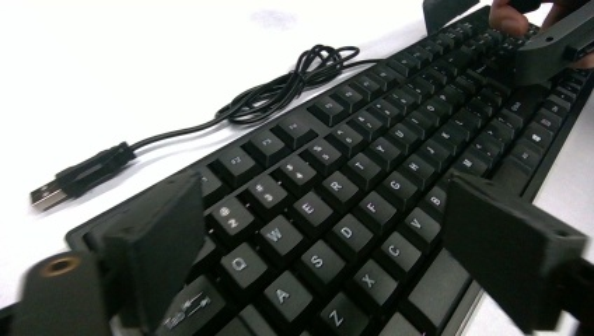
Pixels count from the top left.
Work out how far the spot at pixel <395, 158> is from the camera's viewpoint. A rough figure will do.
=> Somewhere near 16 cm.
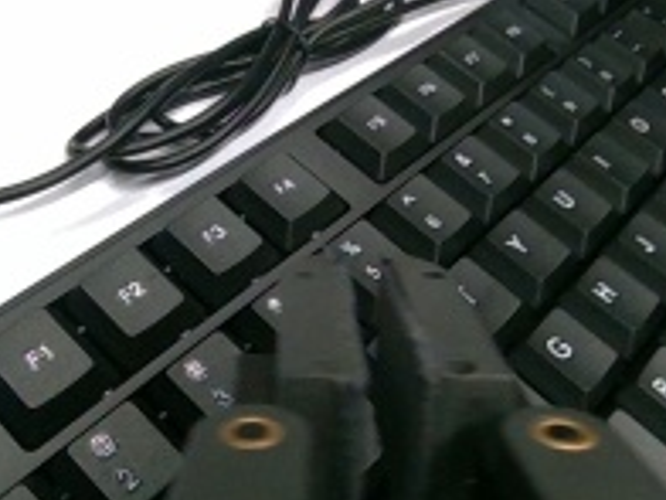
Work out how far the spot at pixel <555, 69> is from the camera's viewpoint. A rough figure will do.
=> Somewhere near 19 cm.
